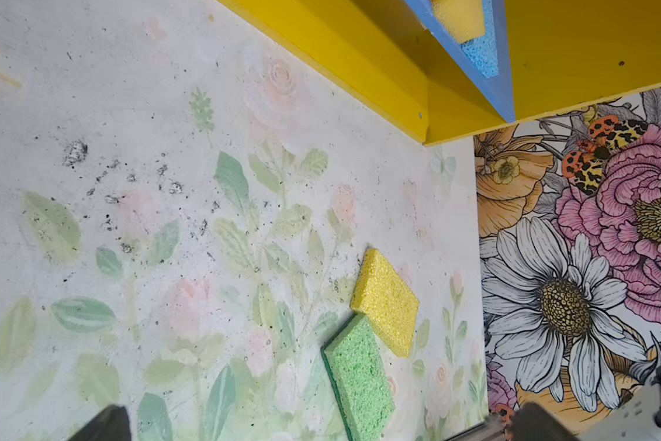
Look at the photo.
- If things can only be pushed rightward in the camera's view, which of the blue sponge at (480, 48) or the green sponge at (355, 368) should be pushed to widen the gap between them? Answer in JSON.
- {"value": "the blue sponge"}
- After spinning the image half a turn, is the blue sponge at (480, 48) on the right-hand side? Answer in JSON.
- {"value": "no"}
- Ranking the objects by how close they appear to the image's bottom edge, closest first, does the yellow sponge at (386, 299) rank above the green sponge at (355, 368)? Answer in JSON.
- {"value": "no"}
